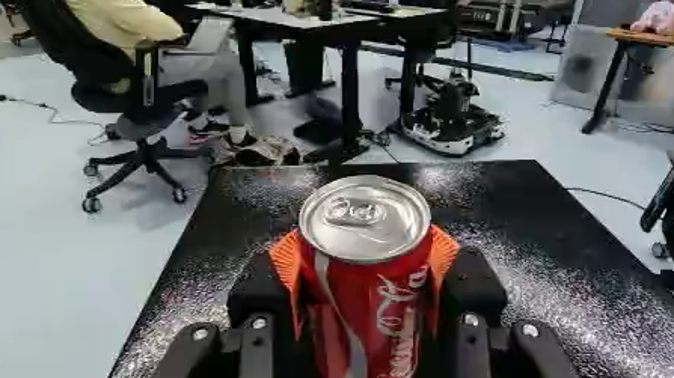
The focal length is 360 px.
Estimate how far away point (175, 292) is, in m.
0.302
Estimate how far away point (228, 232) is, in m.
0.368
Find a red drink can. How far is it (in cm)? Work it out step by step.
Location: (364, 226)
Opposite edges: (305, 288), (425, 288)
Apparent span = 425 - 305 = 120 px
Actual span ≈ 5.1 cm
Depth = focal length × actual span / apparent span = 360 × 5.1 / 120 = 15.3 cm
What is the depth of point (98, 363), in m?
1.062
